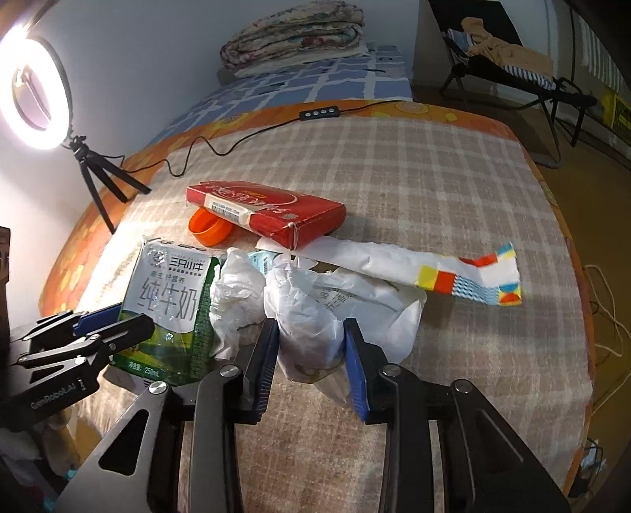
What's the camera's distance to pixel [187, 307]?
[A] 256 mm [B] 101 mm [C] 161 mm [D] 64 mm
[C]

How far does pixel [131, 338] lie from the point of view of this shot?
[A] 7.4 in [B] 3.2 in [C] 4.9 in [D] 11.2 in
[C]

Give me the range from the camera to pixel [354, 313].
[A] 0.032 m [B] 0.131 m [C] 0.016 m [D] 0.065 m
[B]

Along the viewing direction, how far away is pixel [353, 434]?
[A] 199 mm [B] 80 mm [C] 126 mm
[C]

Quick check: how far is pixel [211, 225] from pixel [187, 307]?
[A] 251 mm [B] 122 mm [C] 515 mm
[B]

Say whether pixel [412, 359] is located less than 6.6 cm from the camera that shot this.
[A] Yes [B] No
[B]

